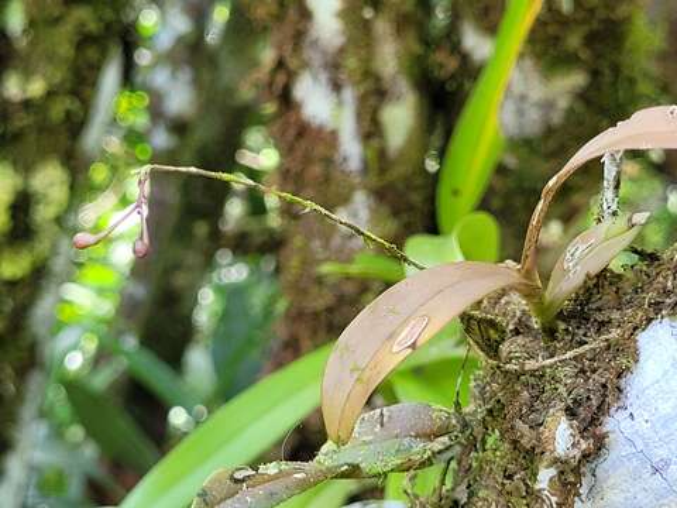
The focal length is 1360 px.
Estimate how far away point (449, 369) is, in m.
0.41
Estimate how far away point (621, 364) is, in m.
0.27
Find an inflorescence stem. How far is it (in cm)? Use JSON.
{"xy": [291, 201], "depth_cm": 29.2}
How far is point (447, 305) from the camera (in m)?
0.28
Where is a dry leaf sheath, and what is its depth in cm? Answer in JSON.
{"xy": [399, 332], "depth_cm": 28.3}
